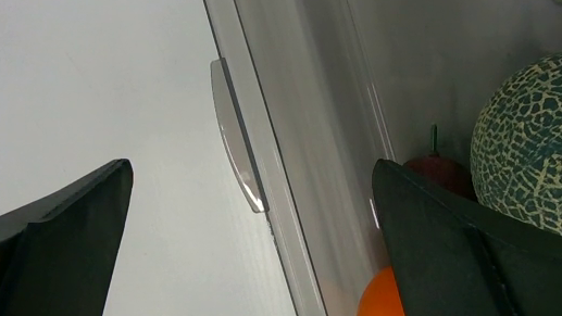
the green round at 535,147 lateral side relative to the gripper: right
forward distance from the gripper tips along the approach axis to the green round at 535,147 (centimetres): 2
